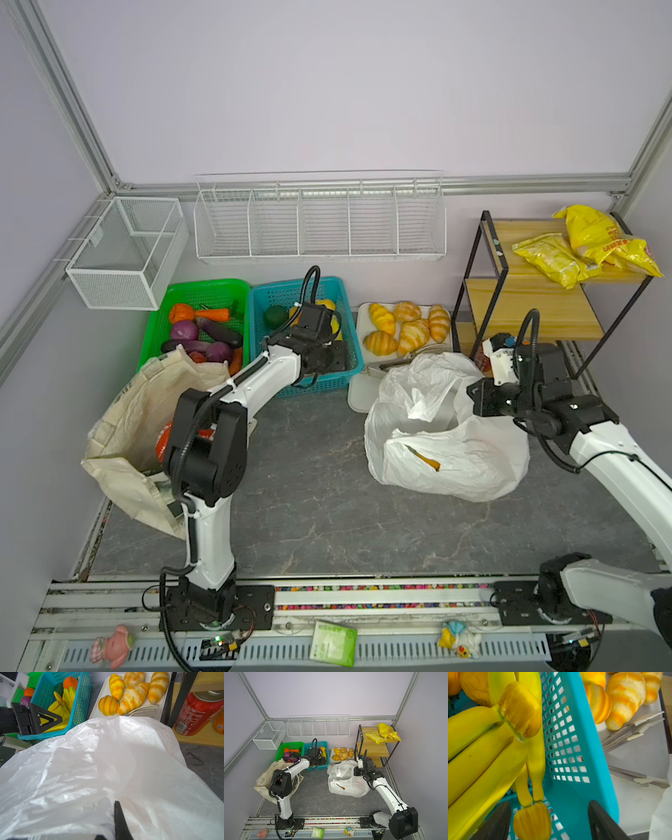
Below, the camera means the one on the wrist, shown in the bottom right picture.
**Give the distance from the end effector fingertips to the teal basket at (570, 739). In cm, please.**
7.1 cm

